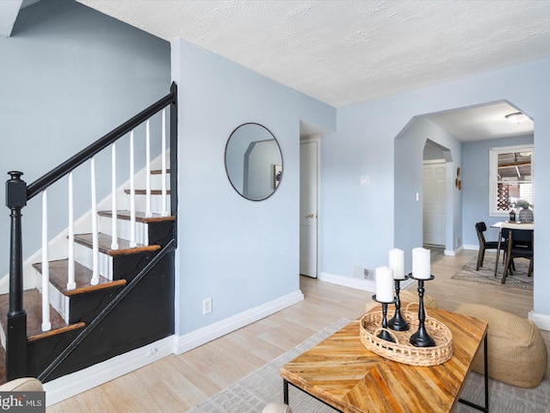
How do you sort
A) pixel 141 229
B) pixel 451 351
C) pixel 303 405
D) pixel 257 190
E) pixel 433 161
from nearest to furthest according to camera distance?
pixel 451 351
pixel 303 405
pixel 141 229
pixel 257 190
pixel 433 161

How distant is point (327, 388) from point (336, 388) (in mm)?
35

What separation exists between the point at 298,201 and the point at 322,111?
4.00ft

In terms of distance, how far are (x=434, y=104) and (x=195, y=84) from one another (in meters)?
2.46

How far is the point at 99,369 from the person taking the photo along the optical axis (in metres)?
1.89

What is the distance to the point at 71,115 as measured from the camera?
8.54 feet

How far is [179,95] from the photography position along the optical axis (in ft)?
7.41

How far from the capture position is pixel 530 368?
1.69 meters

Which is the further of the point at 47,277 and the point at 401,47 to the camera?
the point at 401,47

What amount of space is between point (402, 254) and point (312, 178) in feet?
9.51

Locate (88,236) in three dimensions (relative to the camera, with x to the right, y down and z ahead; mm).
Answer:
(-1533, 247, 2524)

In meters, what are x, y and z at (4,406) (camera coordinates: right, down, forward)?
(-0.75, 0.55, 0.86)

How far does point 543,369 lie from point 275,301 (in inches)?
82.7

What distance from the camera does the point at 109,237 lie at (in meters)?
2.54

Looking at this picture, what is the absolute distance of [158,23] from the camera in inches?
81.8

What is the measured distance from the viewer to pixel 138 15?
6.53 ft

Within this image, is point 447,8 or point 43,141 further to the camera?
point 43,141

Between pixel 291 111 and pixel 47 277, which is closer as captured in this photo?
pixel 47 277

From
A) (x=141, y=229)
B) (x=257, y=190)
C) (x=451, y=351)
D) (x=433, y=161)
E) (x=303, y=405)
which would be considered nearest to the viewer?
(x=451, y=351)

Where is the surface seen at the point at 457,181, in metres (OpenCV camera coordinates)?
(3.88, -0.53, 6.13)

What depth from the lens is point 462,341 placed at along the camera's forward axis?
52.8 inches

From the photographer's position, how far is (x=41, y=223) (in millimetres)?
2481

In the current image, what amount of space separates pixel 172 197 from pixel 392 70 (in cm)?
228
